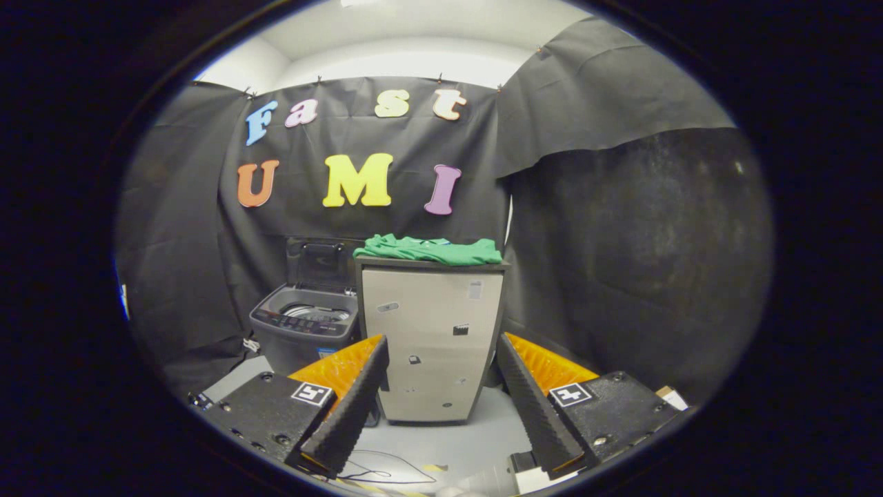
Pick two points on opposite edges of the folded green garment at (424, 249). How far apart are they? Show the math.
Physical span ≈ 35.0 cm
Edge pixels: (364, 246), (500, 253)
Span in pixels = √((500 - 364)² + (253 - 246)²) = 136 px
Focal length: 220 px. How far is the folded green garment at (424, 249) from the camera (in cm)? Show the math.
Depth = focal length × physical span / span in pixels = 220 × 35.0 / 136 = 56.6 cm
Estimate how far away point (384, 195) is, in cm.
107.0
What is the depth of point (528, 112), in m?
0.74
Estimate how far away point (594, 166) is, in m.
0.55
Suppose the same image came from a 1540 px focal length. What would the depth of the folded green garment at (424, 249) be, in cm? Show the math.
Depth = focal length × physical span / span in pixels = 1540 × 35.0 / 136 = 396.3 cm
